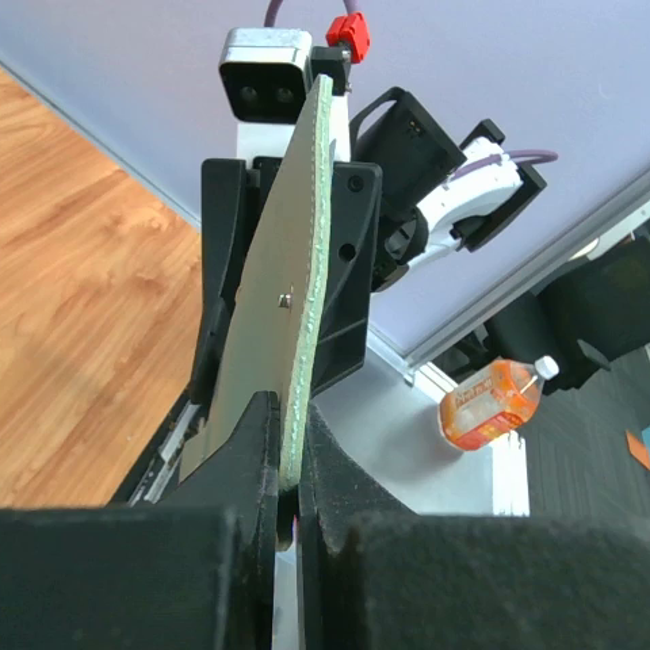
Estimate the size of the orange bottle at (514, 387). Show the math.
Real span ≈ 20.5 cm
Endpoints: (444, 434), (555, 361)
Span in the image = √((555 − 444)² + (434 − 361)²) = 133 px
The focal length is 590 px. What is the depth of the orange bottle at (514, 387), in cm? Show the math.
Depth = focal length × real span / span in the image = 590 × 20.5 / 133 = 90.9 cm
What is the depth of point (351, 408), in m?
0.86
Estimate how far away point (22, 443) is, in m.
0.54
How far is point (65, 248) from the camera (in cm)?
70.4
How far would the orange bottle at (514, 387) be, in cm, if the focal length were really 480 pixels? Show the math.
Depth = focal length × real span / span in the image = 480 × 20.5 / 133 = 74.0 cm
